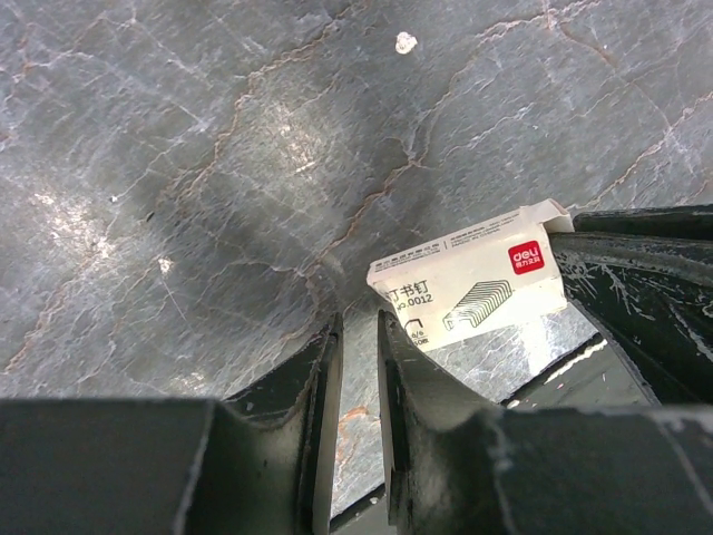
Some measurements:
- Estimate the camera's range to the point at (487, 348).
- 7.2 in
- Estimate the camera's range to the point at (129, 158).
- 4.6 in
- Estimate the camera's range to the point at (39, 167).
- 4.3 in
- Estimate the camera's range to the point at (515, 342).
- 7.4 in
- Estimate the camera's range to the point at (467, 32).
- 5.5 in
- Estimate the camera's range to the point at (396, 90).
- 5.4 in
